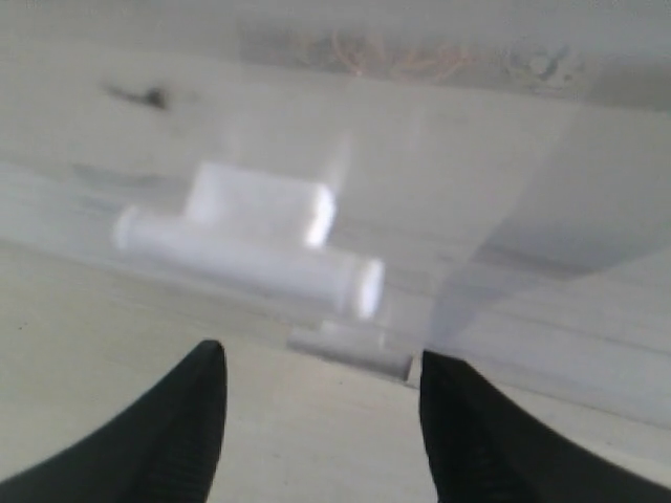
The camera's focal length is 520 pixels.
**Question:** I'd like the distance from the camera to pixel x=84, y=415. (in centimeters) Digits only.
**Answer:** 16.7

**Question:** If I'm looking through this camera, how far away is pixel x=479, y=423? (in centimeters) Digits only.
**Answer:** 8.4

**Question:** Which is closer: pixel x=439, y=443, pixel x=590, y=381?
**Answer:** pixel x=439, y=443

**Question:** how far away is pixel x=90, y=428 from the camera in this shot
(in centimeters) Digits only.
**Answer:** 16.5

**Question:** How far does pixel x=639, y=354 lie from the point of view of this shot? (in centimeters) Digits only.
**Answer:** 14.1

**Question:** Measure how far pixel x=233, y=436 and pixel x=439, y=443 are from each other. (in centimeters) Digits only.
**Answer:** 7.3

